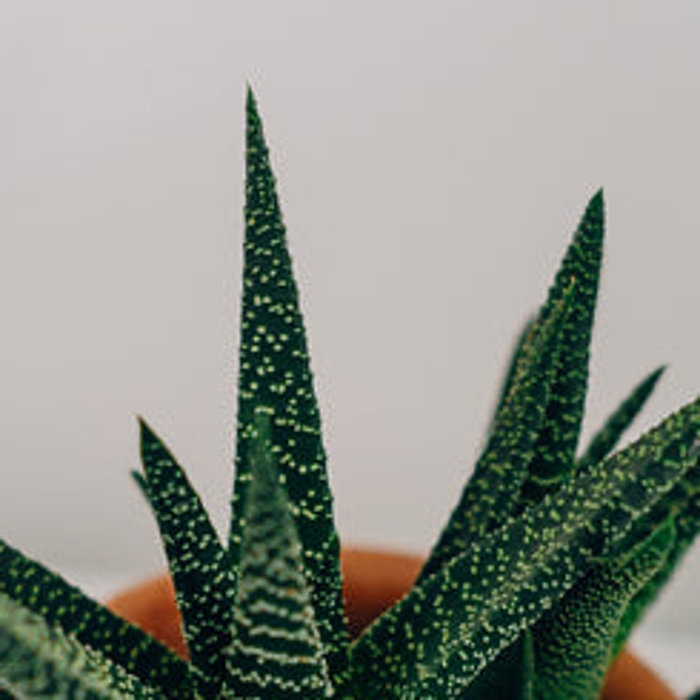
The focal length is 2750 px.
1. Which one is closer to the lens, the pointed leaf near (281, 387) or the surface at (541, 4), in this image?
The pointed leaf near (281, 387)
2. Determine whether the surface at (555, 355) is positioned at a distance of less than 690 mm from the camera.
Yes
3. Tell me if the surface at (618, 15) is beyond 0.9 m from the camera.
No
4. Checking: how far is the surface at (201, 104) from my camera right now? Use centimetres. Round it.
Roughly 44 cm
